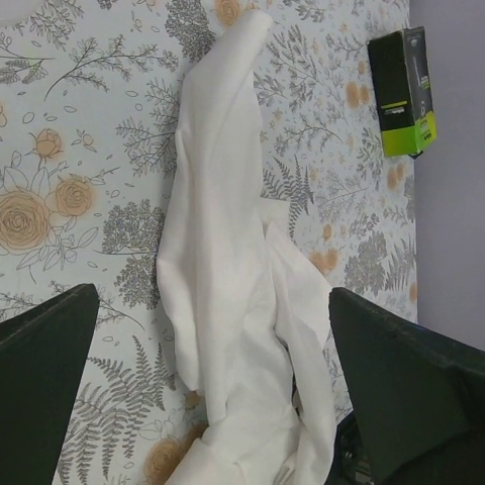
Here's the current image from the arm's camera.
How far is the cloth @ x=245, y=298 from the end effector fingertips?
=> 20.5 cm
